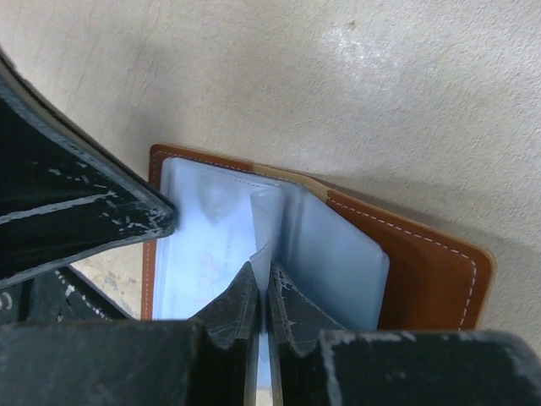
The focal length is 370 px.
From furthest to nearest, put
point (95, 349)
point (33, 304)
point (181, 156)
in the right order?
point (33, 304)
point (181, 156)
point (95, 349)

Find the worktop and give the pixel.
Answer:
(410, 101)

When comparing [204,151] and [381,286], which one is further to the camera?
[204,151]

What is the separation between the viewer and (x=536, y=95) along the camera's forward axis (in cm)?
10.8

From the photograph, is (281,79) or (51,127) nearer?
(51,127)

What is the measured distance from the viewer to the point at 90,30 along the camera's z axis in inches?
7.65

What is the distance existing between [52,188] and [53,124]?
25 mm

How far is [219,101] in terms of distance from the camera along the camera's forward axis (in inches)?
6.39

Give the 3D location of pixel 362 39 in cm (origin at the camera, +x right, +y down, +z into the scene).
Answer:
(3.2, -5.7, 12.9)

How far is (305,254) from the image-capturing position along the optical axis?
5.71 inches

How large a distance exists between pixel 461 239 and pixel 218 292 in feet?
0.34

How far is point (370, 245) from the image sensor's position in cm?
13.1

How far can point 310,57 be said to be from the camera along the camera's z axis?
13.9 centimetres

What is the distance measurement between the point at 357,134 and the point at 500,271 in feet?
0.22

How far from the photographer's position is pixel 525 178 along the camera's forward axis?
0.368 ft

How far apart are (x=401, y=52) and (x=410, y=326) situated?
0.10 meters

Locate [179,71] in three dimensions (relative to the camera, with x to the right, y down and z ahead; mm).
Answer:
(-42, -61, 170)

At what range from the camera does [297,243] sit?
146 mm
